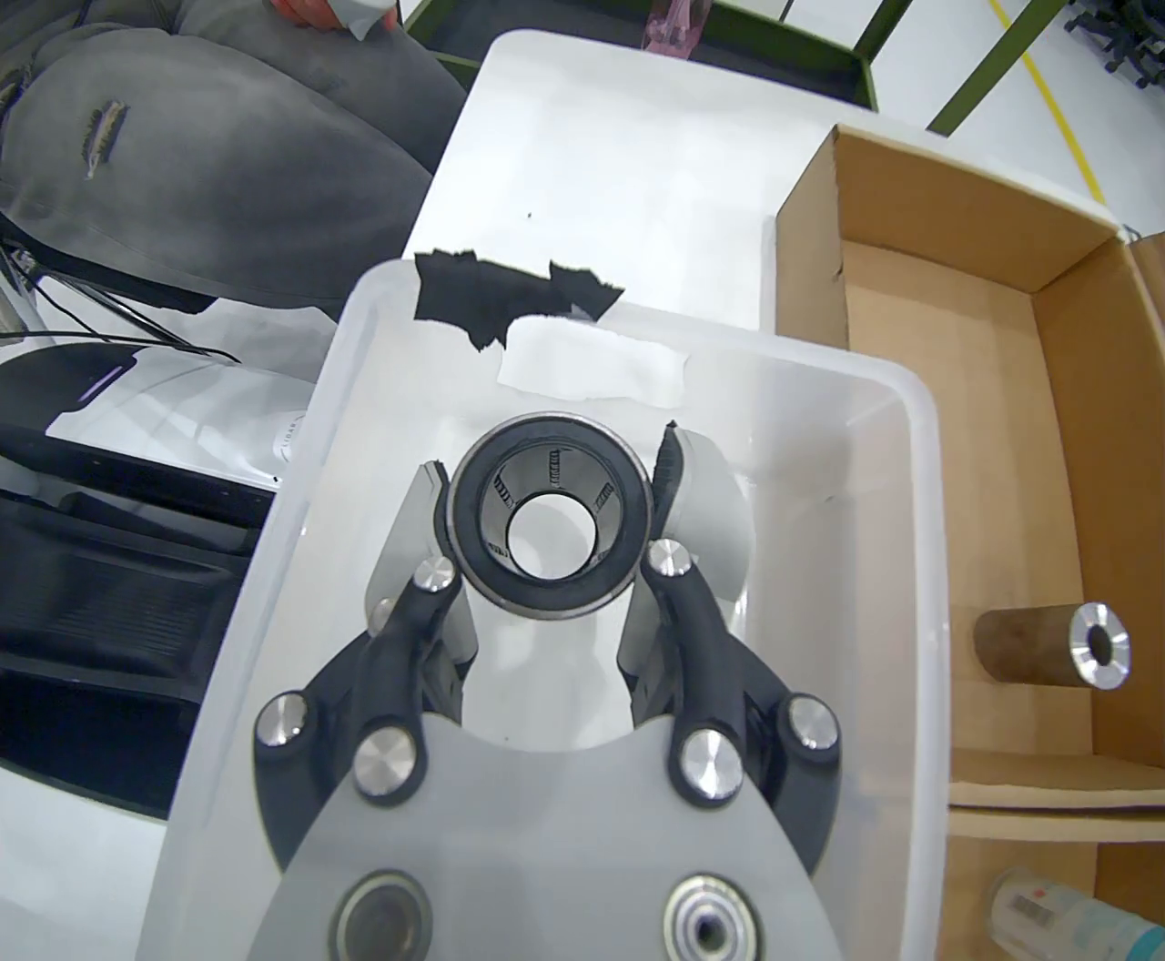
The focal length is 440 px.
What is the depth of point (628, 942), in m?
0.042
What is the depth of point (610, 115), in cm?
31.3
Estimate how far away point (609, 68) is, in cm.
32.9
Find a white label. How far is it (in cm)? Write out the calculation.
Position in the image: (591, 369)
Edge pixels: (503, 351), (683, 374)
Apparent size = sqrt((683 - 503)**2 + (374 - 351)**2) = 181 px
Physical size ~ 7.1 cm
Distance from the camera = focal length * physical size / apparent size = 440 * 7.1 / 181 = 17.3 cm
